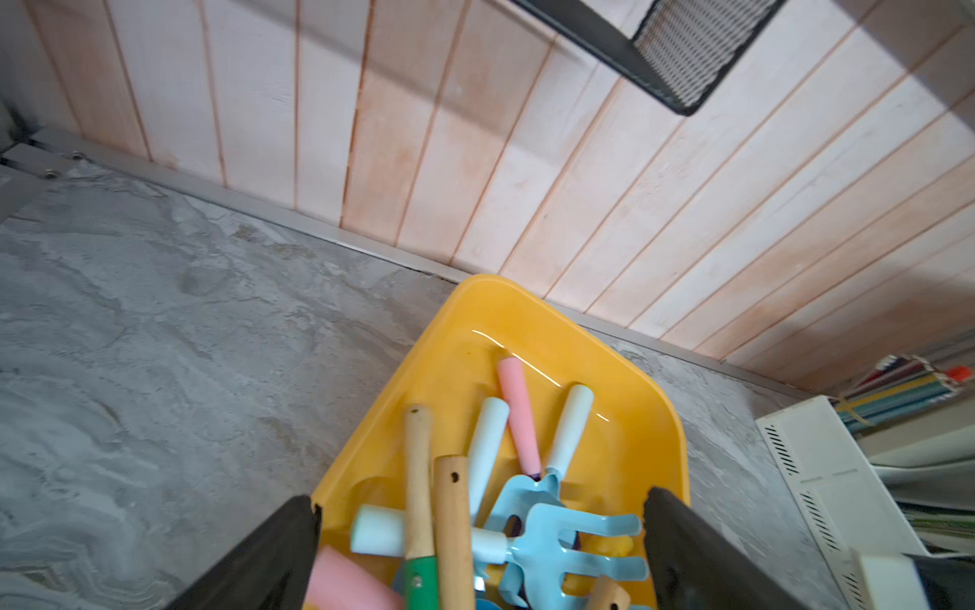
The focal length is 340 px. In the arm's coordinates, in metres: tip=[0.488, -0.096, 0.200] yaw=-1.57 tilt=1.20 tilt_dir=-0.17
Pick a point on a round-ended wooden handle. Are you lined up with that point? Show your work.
Round-ended wooden handle: at (418, 414)
Where the gripper would land if lowered straight down: (372, 566)
Error right in the picture ≈ 0.009 m
Error up in the picture ≈ 0.080 m
Picture right, in the arm's axes = (cos(yaw), sin(yaw)) = (cos(-1.57), sin(-1.57)) = (0.001, -1.000)
Picture up, in the arm's axes = (-sin(yaw), cos(yaw)) = (1.000, 0.001)
Move = error right × picture right + error up × picture up = 0.009 × (0.001, -1.000) + 0.080 × (1.000, 0.001) = (0.080, -0.009) m
Goal = tip + move = (0.488, -0.096) + (0.080, -0.009) = (0.568, -0.105) m
Length of the move = √(0.080² + (-0.009)²) = 0.081 m
Lined up (within 0.02 m)? 0.081 ≥ 0.02, so no
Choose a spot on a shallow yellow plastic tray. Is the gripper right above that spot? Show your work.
Shallow yellow plastic tray: at (492, 323)
Where the gripper would land if lowered straight down: (372, 566)
Error right in the picture ≈ 0.081 m
Error up in the picture ≈ 0.193 m
Picture right, in the arm's axes = (cos(yaw), sin(yaw)) = (cos(-1.57), sin(-1.57)) = (0.001, -1.000)
Picture up, in the arm's axes = (-sin(yaw), cos(yaw)) = (1.000, 0.001)
Move = error right × picture right + error up × picture up = 0.081 × (0.001, -1.000) + 0.193 × (1.000, 0.001) = (0.193, -0.081) m
Goal = tip + move = (0.488, -0.096) + (0.193, -0.081) = (0.681, -0.177) m
Length of the move = √(0.193² + (-0.081)²) = 0.209 m
Lined up (within 0.02 m)? 0.209 ≥ 0.02, so no
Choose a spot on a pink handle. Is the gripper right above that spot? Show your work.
Pink handle: at (509, 367)
Where the gripper would land if lowered straight down: (372, 566)
Error right in the picture ≈ 0.096 m
Error up in the picture ≈ 0.147 m
Picture right, in the arm's axes = (cos(yaw), sin(yaw)) = (cos(-1.57), sin(-1.57)) = (0.001, -1.000)
Picture up, in the arm's axes = (-sin(yaw), cos(yaw)) = (1.000, 0.001)
Move = error right × picture right + error up × picture up = 0.096 × (0.001, -1.000) + 0.147 × (1.000, 0.001) = (0.147, -0.096) m
Goal = tip + move = (0.488, -0.096) + (0.147, -0.096) = (0.635, -0.192) m
Length of the move = √(0.147² + (-0.096)²) = 0.176 m
Lined up (within 0.02 m)? 0.176 ≥ 0.02, so no
